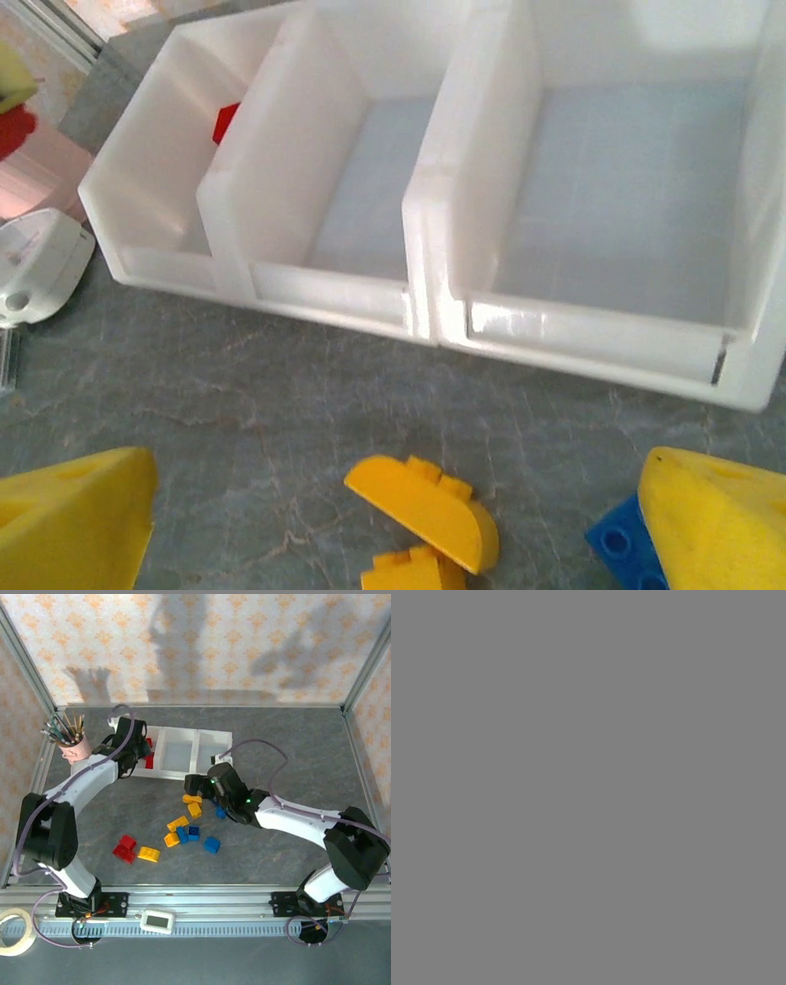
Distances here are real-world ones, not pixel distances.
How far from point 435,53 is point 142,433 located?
29.3cm

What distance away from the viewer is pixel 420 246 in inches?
7.59

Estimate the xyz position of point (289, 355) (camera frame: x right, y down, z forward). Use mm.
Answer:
(-63, 38, 279)

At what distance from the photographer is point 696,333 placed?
160mm

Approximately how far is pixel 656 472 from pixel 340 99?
0.920ft

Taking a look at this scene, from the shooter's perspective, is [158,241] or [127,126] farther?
[158,241]

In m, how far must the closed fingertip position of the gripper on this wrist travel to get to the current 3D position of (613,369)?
0.116

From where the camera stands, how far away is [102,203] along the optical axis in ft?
0.995

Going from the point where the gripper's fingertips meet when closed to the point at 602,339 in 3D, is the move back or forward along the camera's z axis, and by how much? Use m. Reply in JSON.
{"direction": "forward", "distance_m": 0.083}

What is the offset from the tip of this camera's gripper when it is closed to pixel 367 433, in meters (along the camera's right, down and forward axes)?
(-0.016, 0.036, 0.147)

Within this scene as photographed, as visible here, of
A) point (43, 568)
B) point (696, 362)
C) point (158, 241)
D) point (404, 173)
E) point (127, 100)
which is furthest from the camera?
point (127, 100)

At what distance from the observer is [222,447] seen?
0.271 metres

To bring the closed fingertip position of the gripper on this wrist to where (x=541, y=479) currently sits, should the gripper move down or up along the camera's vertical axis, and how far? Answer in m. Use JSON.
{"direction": "down", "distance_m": 0.044}

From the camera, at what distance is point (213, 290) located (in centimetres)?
27.5

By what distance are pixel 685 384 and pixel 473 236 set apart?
97mm

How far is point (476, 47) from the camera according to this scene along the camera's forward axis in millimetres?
209

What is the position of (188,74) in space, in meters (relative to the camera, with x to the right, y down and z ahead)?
(-0.151, -0.156, 0.342)

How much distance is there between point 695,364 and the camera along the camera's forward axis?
0.163 meters

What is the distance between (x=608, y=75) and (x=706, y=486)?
243mm

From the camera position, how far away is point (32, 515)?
6.6 cm

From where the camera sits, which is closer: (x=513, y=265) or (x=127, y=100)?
(x=513, y=265)

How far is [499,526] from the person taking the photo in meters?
0.201

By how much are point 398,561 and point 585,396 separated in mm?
103

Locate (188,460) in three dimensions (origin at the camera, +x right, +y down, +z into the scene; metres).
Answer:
(-0.122, 0.098, 0.277)

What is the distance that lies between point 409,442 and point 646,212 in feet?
0.517

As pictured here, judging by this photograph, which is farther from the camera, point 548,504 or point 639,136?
point 639,136

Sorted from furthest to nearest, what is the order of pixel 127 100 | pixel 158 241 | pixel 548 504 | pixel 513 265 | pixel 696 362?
pixel 127 100 → pixel 158 241 → pixel 513 265 → pixel 548 504 → pixel 696 362
